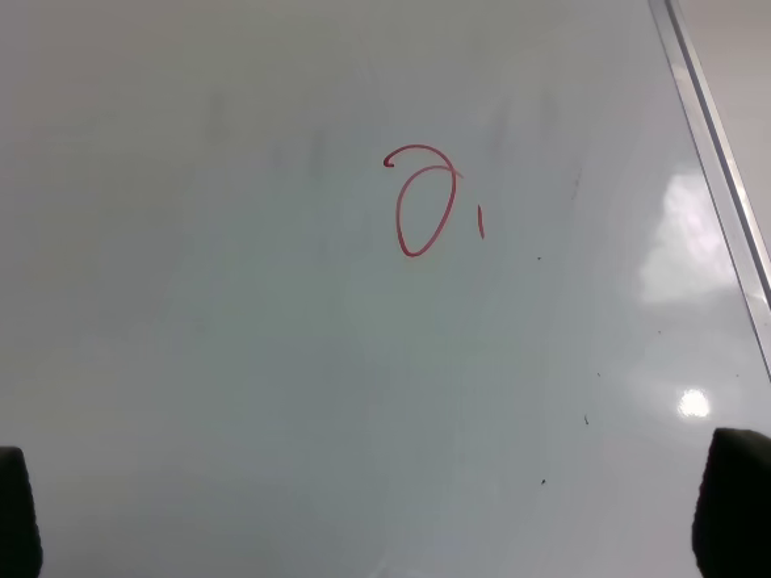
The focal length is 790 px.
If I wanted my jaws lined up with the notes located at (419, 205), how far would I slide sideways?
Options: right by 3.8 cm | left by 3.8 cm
right by 3.8 cm
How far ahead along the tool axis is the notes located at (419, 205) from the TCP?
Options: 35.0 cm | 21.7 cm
35.0 cm
